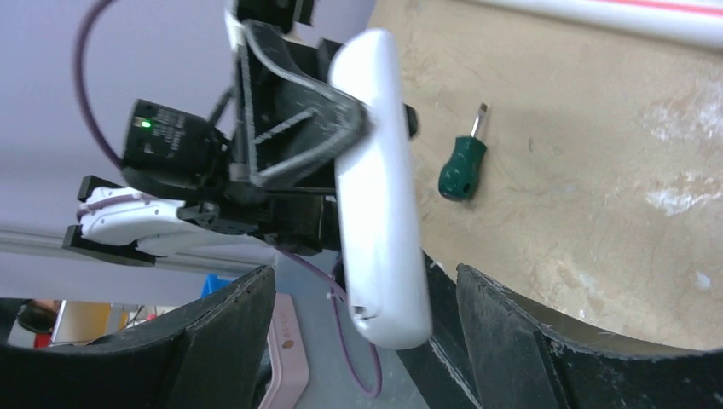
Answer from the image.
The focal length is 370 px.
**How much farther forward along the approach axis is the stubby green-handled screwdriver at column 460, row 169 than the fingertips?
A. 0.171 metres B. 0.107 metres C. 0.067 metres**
A

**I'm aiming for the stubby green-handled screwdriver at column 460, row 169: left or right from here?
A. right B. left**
A

